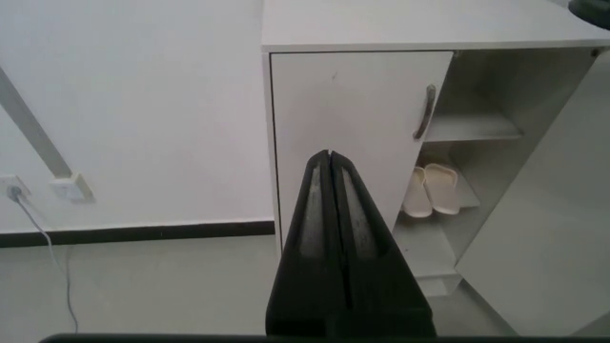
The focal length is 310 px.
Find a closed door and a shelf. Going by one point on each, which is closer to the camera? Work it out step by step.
Closed door: pixel (353, 105), depth ≈ 42.7 cm
Shelf: pixel (471, 129), depth ≈ 59.8 cm
Comparison: 42.7 < 59.8
Closer to the camera: closed door
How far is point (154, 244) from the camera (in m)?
1.001
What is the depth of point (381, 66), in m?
0.393
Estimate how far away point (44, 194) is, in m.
0.857
